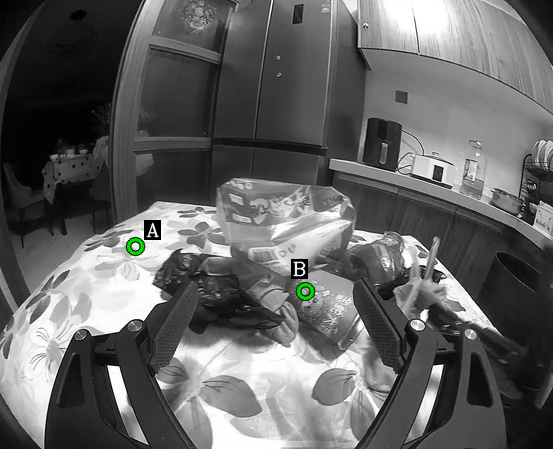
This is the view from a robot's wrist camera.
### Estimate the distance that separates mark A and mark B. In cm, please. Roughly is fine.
28

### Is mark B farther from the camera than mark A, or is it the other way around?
mark A

